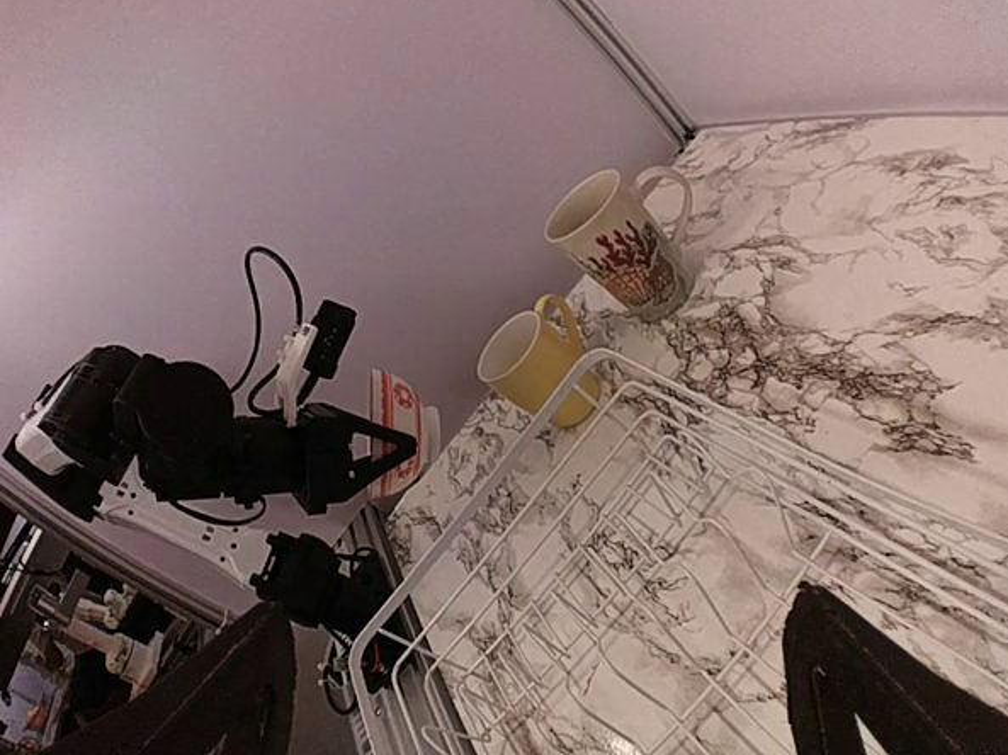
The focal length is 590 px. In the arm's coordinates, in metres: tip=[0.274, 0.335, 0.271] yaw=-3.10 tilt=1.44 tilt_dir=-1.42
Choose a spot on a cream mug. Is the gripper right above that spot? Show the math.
Cream mug: pixel (602, 227)
Spot straight below the gripper: below the image
Gap right in the image ≈ -0.027 m
Gap up in the image ≈ 0.424 m
Image right, in the arm's axes = (cos(yaw), sin(yaw)) = (cos(-3.10), sin(-3.10)) = (-0.999, -0.042)
Image up, in the arm's axes = (-sin(yaw), cos(yaw)) = (0.042, -0.999)
Move = gap right * image right + gap up * image up = -0.027 * (-0.999, -0.042) + 0.424 * (0.042, -0.999) = (0.045, -0.422) m
New position = tip + move = (0.274, 0.335) + (0.045, -0.422) = (0.319, -0.087) m
Length of the move = sqrt(0.045^2 + (-0.422)^2) = 0.424 m
Lined up (within 0.02 m)? 0.424 >= 0.02, so no
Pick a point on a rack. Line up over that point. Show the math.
Rack: pixel (602, 597)
Spot straight below the gripper: below the image
Gap right in the image ≈ -0.158 m
Gap up in the image ≈ 0.177 m
Image right, in the arm's axes = (cos(yaw), sin(yaw)) = (cos(-3.10), sin(-3.10)) = (-0.999, -0.042)
Image up, in the arm's axes = (-sin(yaw), cos(yaw)) = (0.042, -0.999)
Move = gap right * image right + gap up * image up = -0.158 * (-0.999, -0.042) + 0.177 * (0.042, -0.999) = (0.165, -0.170) m
New position = tip + move = (0.274, 0.335) + (0.165, -0.170) = (0.439, 0.165) m
Length of the move = sqrt(0.165^2 + (-0.170)^2) = 0.237 m
Already lined up (within 0.02 m)? 0.237 >= 0.02, so no
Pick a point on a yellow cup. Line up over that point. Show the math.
Yellow cup: pixel (527, 359)
Spot straight below the gripper: below the image
Gap right in the image ≈ -0.143 m
Gap up in the image ≈ 0.364 m
Image right, in the arm's axes = (cos(yaw), sin(yaw)) = (cos(-3.10), sin(-3.10)) = (-0.999, -0.042)
Image up, in the arm's axes = (-sin(yaw), cos(yaw)) = (0.042, -0.999)
Move = gap right * image right + gap up * image up = -0.143 * (-0.999, -0.042) + 0.364 * (0.042, -0.999) = (0.158, -0.358) m
New position = tip + move = (0.274, 0.335) + (0.158, -0.358) = (0.432, -0.023) m
Length of the move = sqrt(0.158^2 + (-0.358)^2) = 0.391 m
Already lined up (within 0.02 m)? 0.391 >= 0.02, so no
